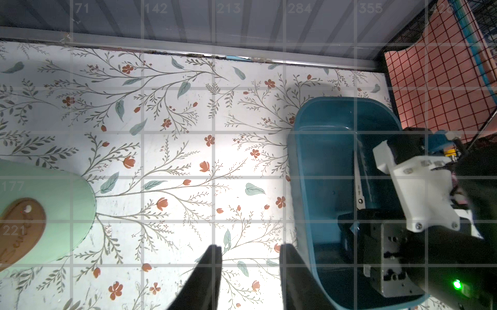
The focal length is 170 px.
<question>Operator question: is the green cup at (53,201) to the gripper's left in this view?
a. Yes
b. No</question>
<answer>a</answer>
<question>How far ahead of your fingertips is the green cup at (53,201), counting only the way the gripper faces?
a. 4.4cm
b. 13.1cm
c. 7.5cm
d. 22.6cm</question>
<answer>c</answer>
